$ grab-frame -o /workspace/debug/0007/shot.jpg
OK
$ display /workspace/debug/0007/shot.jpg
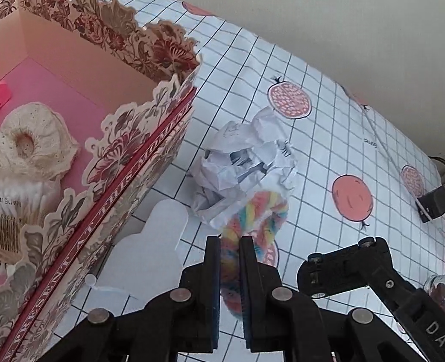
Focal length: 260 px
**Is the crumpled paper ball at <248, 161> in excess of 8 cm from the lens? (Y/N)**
Y.

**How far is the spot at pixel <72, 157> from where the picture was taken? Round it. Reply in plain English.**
The picture puts the spot at pixel <72, 157> at a depth of 19 cm.

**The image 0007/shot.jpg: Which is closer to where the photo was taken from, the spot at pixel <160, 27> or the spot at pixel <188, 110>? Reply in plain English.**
Between the spot at pixel <160, 27> and the spot at pixel <188, 110>, the one closer to the camera is the spot at pixel <160, 27>.

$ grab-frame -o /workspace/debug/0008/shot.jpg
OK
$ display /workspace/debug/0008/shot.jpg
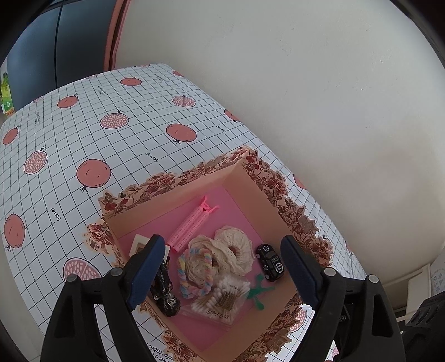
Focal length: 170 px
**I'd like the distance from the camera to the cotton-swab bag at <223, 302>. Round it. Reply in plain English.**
Seen from the camera, the cotton-swab bag at <223, 302> lies at a depth of 20 cm.

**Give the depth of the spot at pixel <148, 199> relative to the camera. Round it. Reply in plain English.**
The spot at pixel <148, 199> sits 19 cm from the camera.

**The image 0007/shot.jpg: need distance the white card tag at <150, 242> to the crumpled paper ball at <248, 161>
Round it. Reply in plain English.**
distance from the white card tag at <150, 242> to the crumpled paper ball at <248, 161> is roughly 9 cm

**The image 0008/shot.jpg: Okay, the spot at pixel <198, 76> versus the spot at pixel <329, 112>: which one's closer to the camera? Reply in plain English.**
The spot at pixel <198, 76> and the spot at pixel <329, 112> differ in depth, and the closer of them is the spot at pixel <329, 112>.

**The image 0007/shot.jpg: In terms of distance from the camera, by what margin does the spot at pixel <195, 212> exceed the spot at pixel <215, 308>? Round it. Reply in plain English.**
How much farther the spot at pixel <195, 212> is than the spot at pixel <215, 308> from the camera: 12 cm.

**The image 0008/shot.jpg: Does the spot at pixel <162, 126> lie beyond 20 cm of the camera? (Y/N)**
Y.

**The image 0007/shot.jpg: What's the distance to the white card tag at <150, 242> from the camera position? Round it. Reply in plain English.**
The white card tag at <150, 242> is at a depth of 18 cm.

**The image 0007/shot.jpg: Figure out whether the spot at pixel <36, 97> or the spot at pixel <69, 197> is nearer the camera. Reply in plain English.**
In the depth comparison of the spot at pixel <69, 197> and the spot at pixel <36, 97>, the closer one is the spot at pixel <69, 197>.

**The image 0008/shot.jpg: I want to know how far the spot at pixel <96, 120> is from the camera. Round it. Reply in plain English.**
The picture puts the spot at pixel <96, 120> at a depth of 29 cm.

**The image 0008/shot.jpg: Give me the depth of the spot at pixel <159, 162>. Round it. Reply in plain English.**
The spot at pixel <159, 162> lies at roughly 31 cm from the camera.

